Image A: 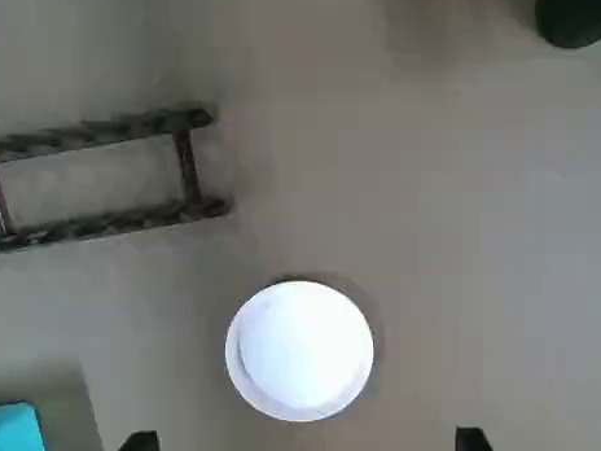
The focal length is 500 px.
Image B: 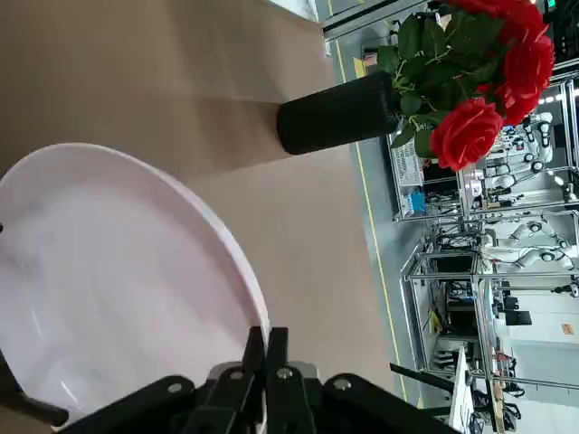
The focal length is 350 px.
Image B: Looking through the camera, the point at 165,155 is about 396 mm away.
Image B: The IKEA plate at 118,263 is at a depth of 181 mm.
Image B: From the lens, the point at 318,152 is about 728 mm away.
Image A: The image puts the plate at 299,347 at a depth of 639 mm.
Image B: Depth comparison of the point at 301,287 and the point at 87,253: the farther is the point at 301,287.
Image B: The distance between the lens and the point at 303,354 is 596 mm.
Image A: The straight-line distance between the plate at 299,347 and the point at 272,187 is 207 mm.
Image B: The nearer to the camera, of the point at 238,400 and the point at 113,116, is the point at 238,400.
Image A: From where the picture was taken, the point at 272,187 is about 618 mm away.
